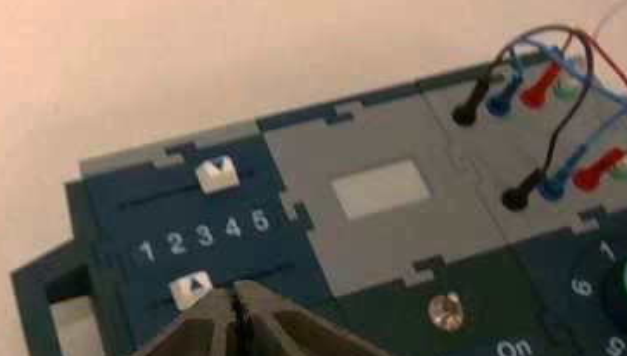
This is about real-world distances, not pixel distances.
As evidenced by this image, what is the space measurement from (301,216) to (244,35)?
20.7 centimetres

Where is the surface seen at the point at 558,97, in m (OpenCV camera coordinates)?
(0.137, -0.046, 0.461)

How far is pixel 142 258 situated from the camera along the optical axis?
1.158 feet

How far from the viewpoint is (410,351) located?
1.188 feet

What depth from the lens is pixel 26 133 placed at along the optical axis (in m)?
0.468

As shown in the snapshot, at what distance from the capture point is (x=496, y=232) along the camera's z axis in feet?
1.330

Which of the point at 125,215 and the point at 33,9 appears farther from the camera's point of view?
the point at 33,9

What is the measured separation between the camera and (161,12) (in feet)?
1.776

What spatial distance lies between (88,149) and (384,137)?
0.622 ft

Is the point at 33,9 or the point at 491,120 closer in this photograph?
the point at 491,120

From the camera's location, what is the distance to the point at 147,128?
49.0 cm

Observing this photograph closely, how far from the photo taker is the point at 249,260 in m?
0.366

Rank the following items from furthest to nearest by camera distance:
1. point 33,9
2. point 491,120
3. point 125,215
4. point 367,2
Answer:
1. point 367,2
2. point 33,9
3. point 491,120
4. point 125,215

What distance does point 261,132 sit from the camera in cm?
40.6

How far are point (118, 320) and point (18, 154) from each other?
17.8cm

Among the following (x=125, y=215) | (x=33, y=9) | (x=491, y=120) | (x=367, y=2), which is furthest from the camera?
(x=367, y=2)

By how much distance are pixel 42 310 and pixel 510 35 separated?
0.416 metres

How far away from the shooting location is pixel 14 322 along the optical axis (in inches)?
16.00

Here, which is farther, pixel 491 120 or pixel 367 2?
pixel 367 2

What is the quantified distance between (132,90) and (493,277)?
262 mm

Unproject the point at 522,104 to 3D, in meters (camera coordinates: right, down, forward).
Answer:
(0.115, -0.042, 0.452)

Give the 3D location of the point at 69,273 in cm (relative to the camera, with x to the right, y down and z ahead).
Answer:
(-11.6, 4.6, 34.3)
